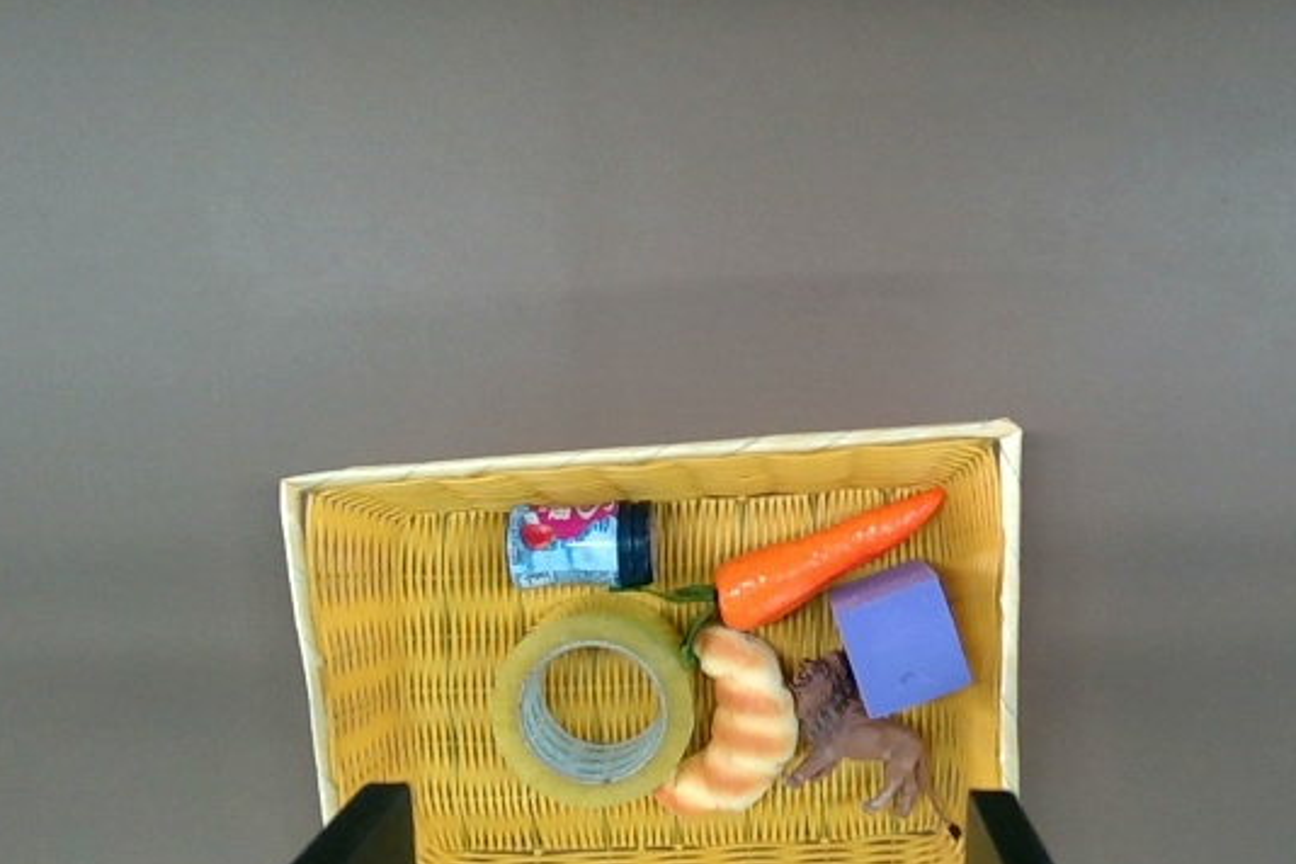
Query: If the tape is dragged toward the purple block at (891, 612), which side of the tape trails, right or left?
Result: left
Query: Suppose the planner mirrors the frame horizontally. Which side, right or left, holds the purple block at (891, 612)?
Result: left
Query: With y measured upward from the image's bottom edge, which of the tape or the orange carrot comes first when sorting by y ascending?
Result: the tape
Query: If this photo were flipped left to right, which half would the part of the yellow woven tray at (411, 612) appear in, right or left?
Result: right
